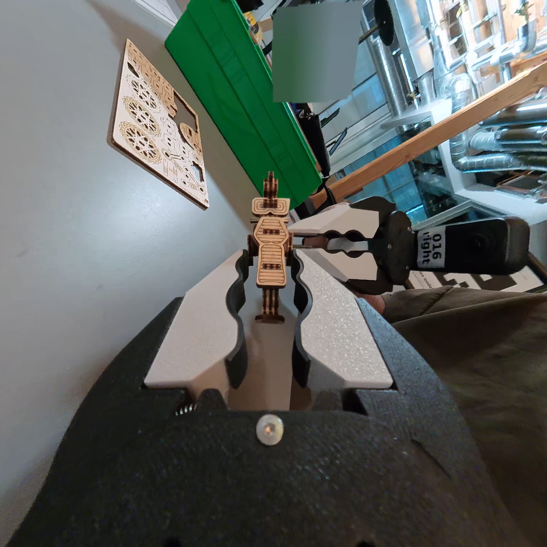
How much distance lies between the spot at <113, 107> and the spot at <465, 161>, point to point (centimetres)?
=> 427.5 cm
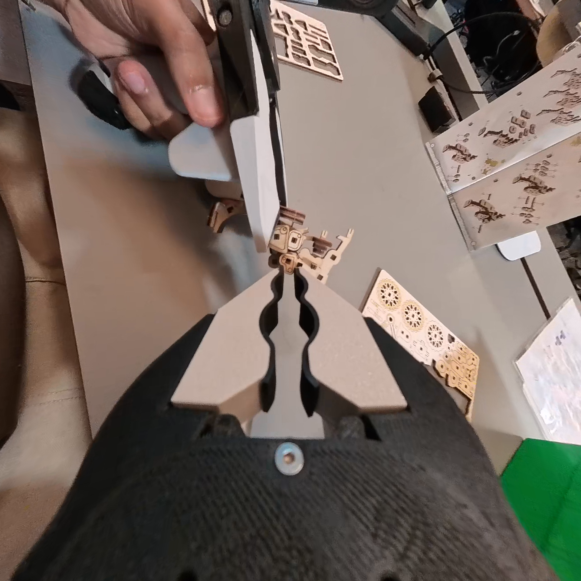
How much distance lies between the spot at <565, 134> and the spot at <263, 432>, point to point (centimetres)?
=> 44.6 cm
